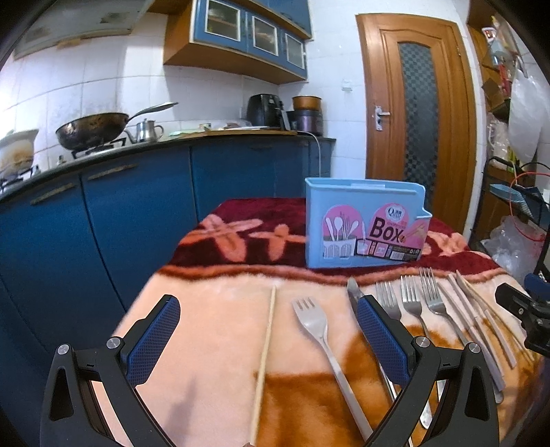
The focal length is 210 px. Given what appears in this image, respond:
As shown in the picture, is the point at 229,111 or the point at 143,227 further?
the point at 229,111

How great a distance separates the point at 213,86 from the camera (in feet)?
3.660

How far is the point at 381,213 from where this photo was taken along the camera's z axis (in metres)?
0.237

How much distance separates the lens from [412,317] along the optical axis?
0.566 feet

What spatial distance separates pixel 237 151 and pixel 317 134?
856 mm

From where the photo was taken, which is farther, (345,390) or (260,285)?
(260,285)

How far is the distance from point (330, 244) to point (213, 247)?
0.179 meters

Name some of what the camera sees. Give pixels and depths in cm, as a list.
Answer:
- box [364,227]: 24.5 cm

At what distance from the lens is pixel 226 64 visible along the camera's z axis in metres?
1.001

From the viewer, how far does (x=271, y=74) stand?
127.0 cm

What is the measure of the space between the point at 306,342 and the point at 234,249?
0.627 ft

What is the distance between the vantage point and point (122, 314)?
22.14 inches

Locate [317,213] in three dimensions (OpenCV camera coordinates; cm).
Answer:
(5.6, -2.6, 24.9)

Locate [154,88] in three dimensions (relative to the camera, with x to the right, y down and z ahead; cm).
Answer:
(-64.2, -80.8, 83.2)

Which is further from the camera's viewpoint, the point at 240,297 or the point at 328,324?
the point at 240,297

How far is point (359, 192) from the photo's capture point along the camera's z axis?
22.8cm

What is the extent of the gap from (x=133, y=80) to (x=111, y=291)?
1036mm

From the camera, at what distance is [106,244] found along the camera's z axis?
49.2cm
